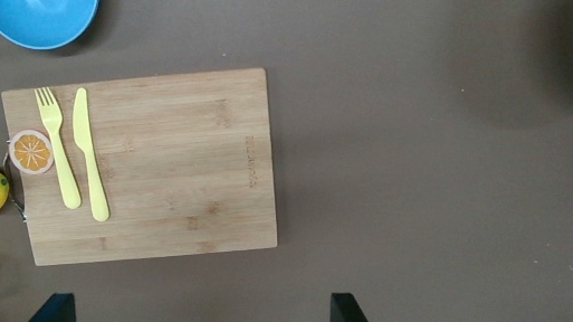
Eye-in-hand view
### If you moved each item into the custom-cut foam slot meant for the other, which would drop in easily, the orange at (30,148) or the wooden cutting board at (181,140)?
the orange

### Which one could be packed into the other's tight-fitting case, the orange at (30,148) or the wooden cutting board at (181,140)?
the orange

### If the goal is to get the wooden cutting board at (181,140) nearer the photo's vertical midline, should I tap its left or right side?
left

